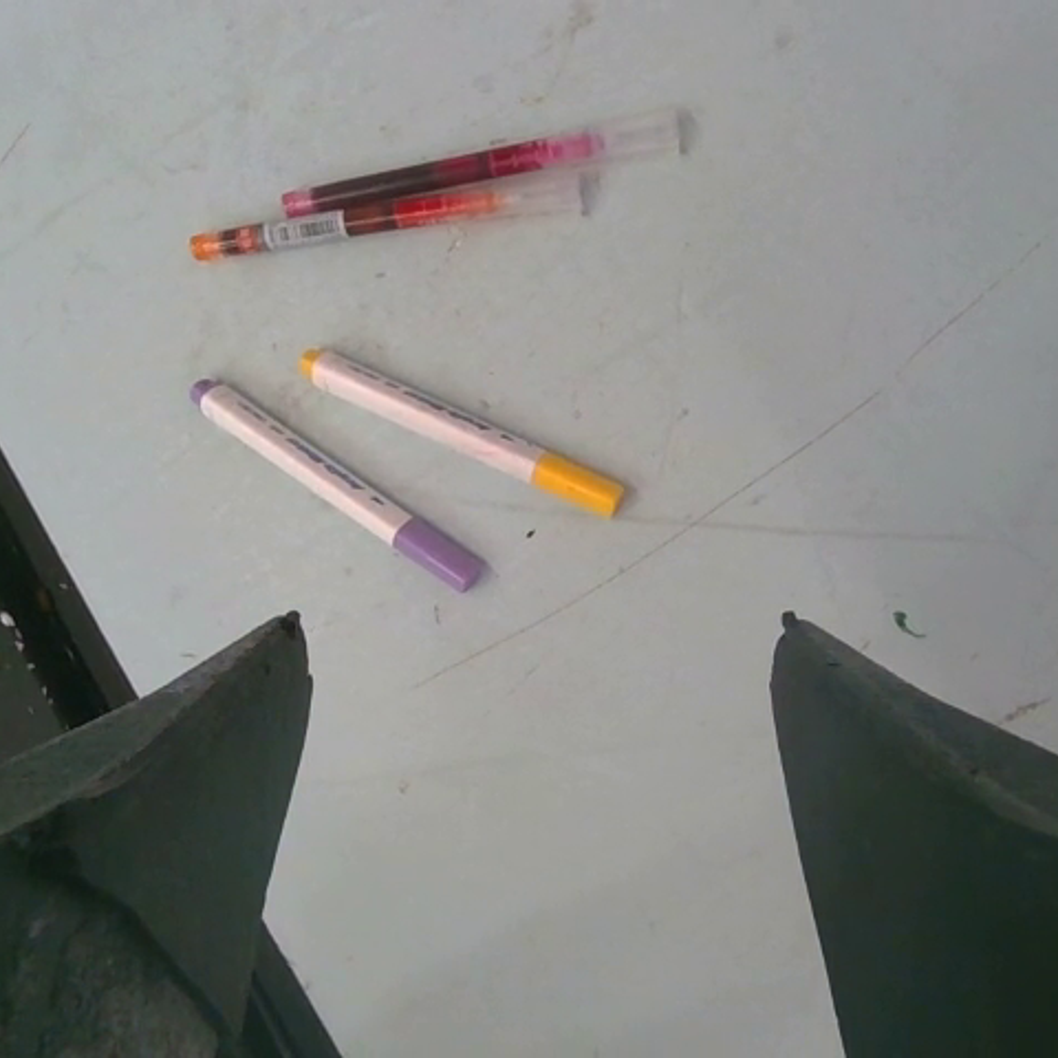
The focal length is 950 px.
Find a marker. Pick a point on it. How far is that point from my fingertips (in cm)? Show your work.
Where the fingertips would meet: pixel (537, 637), depth ≈ 14.9 cm
Marker: pixel (413, 538), depth ≈ 33.0 cm
Ahead = object depth − fingertip depth = 33.0 − 14.9 = 18.1 cm
Right of the fingertips ≈ -4.5 cm
Down from the fingertips ≈ -1.4 cm
Distance = √(ahead² + right² + down²) = √(18.1² + (-4.5)² + (-1.4)²) = 18.7 cm
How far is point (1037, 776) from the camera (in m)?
0.09
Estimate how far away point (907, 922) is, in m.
0.09
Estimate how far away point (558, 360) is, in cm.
33.4
